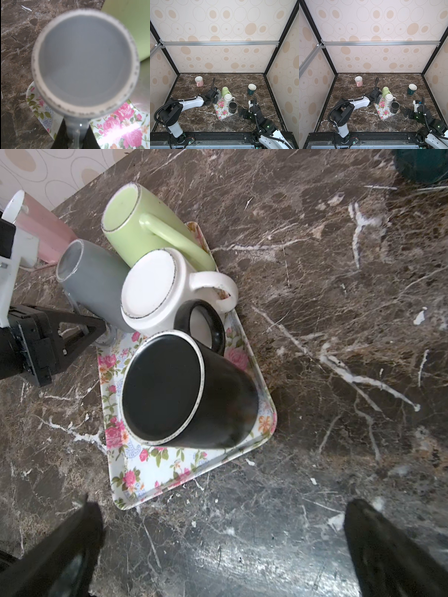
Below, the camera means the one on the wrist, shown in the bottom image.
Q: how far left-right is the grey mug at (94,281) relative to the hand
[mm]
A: left 149 mm
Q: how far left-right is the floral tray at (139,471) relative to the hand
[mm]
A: left 99 mm
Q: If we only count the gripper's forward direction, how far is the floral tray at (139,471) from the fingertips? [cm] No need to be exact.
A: 15 cm
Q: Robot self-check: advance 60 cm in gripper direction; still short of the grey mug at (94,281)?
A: no
